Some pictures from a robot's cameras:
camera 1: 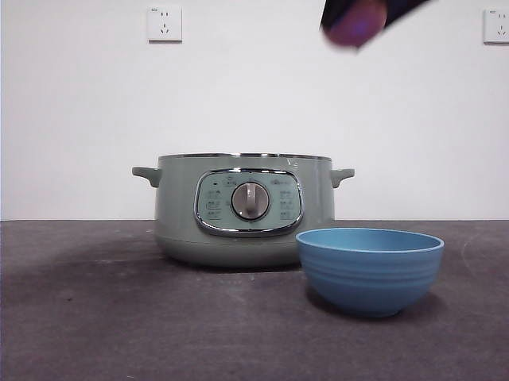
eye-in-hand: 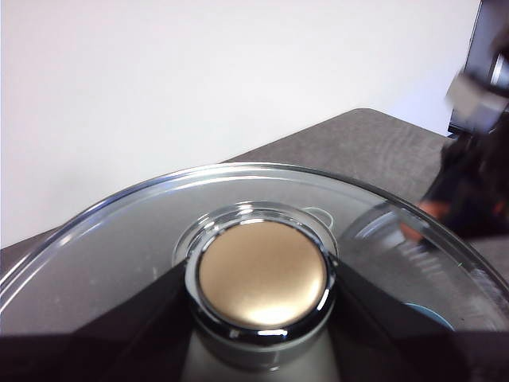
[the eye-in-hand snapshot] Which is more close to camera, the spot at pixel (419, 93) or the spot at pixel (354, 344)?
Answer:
The spot at pixel (354, 344).
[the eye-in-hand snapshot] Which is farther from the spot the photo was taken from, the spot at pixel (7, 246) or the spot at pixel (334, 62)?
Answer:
The spot at pixel (334, 62).
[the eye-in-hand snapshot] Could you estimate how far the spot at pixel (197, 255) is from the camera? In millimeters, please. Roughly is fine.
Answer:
About 101 millimetres.
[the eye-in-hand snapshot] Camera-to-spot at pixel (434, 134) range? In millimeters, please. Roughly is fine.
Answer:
About 1052 millimetres.
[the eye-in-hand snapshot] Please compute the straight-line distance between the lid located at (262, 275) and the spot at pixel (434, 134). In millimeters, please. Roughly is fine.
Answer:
About 1100 millimetres.
